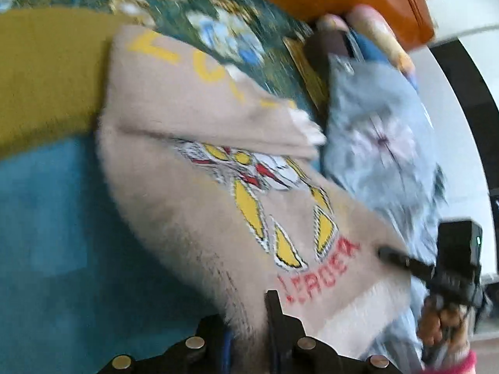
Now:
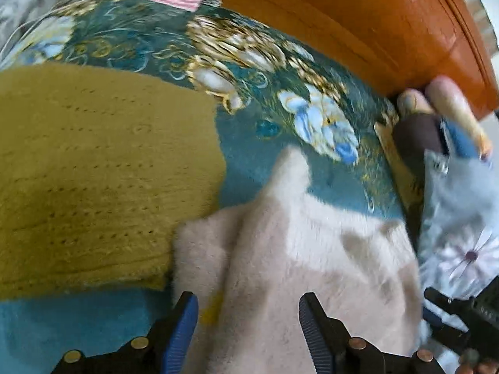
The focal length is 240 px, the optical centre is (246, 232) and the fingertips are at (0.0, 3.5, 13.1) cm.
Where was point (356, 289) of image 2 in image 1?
[256, 146]
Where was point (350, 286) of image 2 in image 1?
[250, 144]
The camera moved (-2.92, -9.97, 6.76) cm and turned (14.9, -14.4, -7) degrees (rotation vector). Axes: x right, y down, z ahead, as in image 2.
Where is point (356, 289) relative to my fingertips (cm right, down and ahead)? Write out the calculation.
In image 1: (256, 146)
Lens distortion: too large to triangulate
Estimated depth ≈ 24.5 cm
Right of the camera ≈ 12.4 cm
Down from the camera ≈ 6.4 cm
Offset = (right, down, depth) - fingertips = (12.4, 6.4, 24.5) - (0.0, 3.5, 13.1) = (12.4, 2.9, 11.4) cm
Between the fingers? no
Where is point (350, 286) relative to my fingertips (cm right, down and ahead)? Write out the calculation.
In image 1: (250, 144)
Lens distortion: too large to triangulate
Estimated depth ≈ 24.3 cm
Right of the camera ≈ 11.5 cm
Down from the camera ≈ 6.0 cm
Offset = (right, down, depth) - fingertips = (11.5, 6.0, 24.3) - (0.0, 3.5, 13.1) = (11.5, 2.5, 11.2) cm
Between the fingers? no
